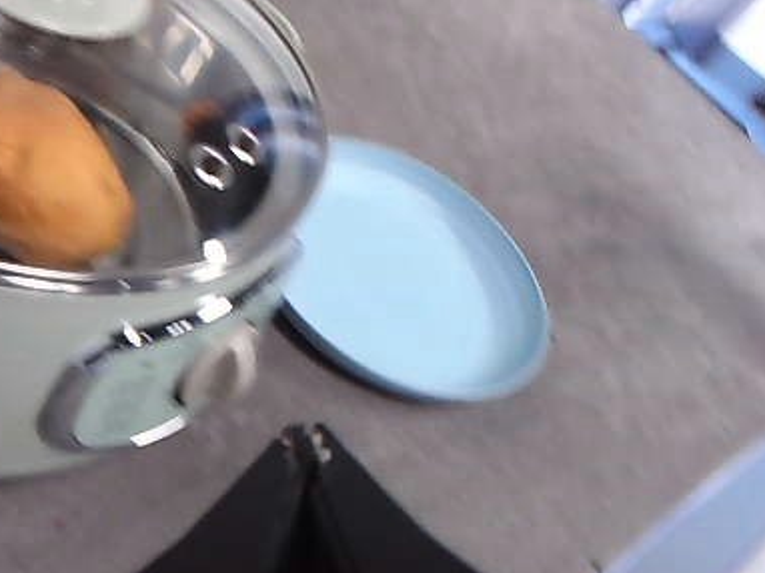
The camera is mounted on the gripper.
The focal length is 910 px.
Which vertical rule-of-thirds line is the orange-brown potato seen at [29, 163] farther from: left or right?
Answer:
right
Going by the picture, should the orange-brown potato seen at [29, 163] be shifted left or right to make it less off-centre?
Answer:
right
